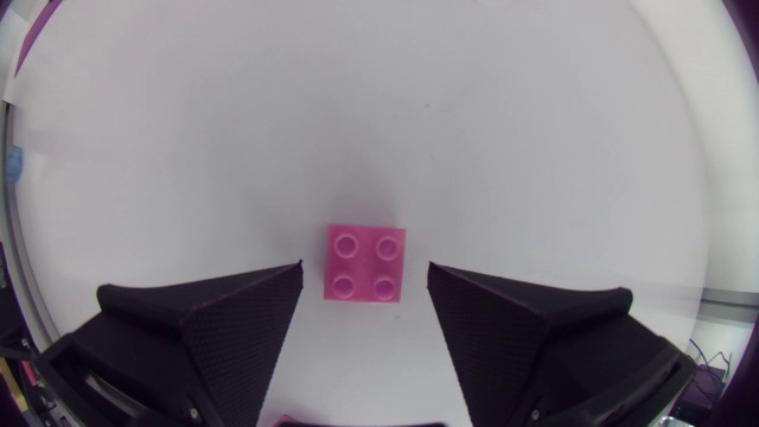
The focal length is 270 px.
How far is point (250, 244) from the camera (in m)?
0.119
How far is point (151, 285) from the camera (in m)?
0.111
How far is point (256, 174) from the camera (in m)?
0.121
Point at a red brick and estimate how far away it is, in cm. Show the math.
Location: (365, 263)
Edge pixels: (325, 261), (402, 265)
Span in pixels = sqrt((402 - 325)**2 + (265 - 261)**2) = 77 px
Actual span ~ 3.0 cm
Distance = focal length * actual span / span in pixels = 270 * 3.0 / 77 = 10.5 cm
